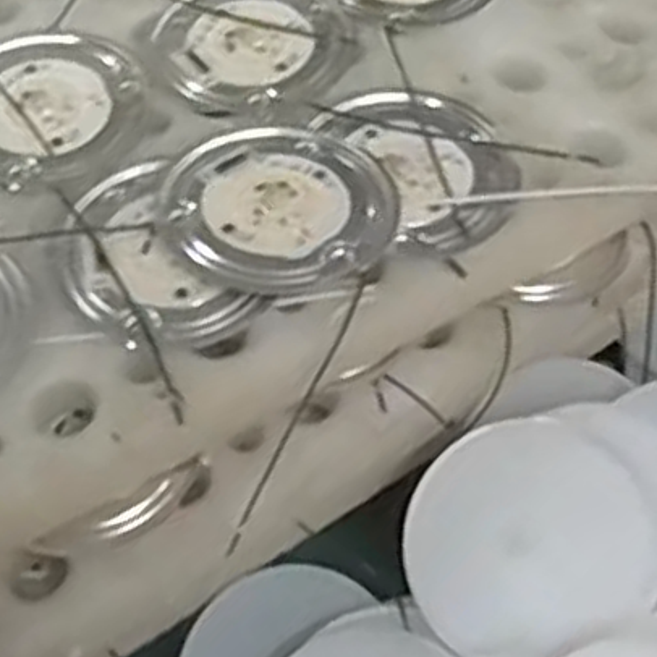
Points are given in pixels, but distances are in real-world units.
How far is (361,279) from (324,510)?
4.44 inches

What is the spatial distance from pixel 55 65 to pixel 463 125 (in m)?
0.203

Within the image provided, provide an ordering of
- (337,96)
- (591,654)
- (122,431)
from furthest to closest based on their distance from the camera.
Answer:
(337,96) → (591,654) → (122,431)

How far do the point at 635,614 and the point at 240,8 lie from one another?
0.351 m

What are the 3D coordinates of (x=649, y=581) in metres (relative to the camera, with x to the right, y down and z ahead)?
(0.141, 0.112, 0.488)

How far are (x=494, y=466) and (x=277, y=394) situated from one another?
0.397 feet

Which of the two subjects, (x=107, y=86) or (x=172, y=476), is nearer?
(x=172, y=476)

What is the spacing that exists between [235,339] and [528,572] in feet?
0.568

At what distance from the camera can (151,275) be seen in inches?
18.01

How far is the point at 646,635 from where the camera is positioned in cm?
47.3

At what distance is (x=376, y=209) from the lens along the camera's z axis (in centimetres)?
48.4

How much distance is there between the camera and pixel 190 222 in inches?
18.33

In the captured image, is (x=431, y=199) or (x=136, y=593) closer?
(x=136, y=593)

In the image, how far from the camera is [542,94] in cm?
54.5

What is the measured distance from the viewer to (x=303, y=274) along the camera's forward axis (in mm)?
453

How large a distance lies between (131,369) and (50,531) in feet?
0.237

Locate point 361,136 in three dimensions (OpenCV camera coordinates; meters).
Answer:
(0.015, -0.091, 0.512)

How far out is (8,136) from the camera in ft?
1.657

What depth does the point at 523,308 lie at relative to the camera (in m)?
0.521

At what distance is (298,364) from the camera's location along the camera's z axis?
0.459 meters

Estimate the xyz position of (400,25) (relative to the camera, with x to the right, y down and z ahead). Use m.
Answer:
(0.037, -0.159, 0.564)

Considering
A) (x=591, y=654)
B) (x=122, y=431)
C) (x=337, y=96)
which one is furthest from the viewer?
(x=337, y=96)

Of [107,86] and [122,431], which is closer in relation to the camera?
[122,431]
